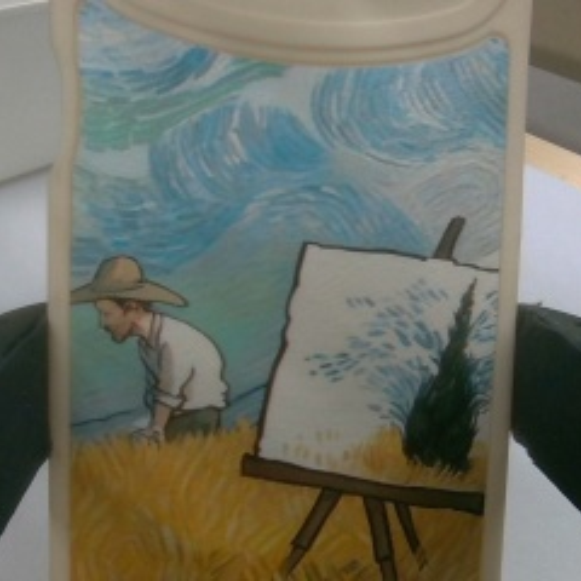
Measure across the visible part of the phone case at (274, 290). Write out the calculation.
Real size: about 6.8 cm
Edges: (52, 290), (514, 290)
Size in the image = 514 - 52 = 462 px
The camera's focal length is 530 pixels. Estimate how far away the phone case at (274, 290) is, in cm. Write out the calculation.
Distance = focal length * real size / size in the image = 530 * 6.8 / 462 = 7.8 cm
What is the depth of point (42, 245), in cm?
27.4
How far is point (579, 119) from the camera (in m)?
1.98
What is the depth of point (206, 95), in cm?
7.5
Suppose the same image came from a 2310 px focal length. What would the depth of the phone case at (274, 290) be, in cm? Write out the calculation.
Distance = focal length * real size / size in the image = 2310 * 6.8 / 462 = 34.0 cm
